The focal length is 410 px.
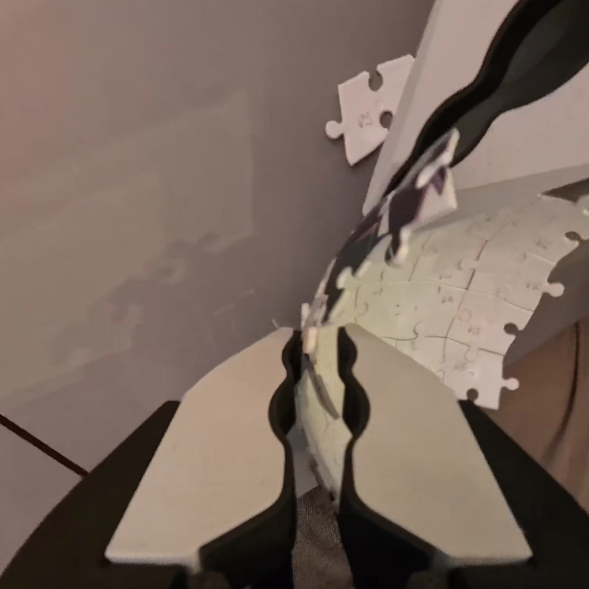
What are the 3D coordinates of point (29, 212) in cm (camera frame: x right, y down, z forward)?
(-9.4, -2.6, 16.1)

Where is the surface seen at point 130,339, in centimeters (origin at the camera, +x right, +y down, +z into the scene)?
(-7.0, 2.2, 18.0)

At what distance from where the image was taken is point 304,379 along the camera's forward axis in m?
0.12

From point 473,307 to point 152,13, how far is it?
15.1 cm

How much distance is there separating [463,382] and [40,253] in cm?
17.9

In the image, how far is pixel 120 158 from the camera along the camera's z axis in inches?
6.25

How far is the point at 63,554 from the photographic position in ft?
0.20

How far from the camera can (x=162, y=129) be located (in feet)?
0.52

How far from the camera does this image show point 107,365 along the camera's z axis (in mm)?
183

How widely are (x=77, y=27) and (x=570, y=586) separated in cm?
18.7

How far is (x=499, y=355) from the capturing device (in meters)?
0.17

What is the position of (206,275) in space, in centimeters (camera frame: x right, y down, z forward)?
(-3.5, -0.5, 17.5)

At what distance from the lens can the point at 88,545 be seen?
0.06 metres

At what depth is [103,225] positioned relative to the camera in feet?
0.54

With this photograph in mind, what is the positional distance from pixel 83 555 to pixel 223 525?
21 millimetres

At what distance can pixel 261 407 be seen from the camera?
0.292 feet
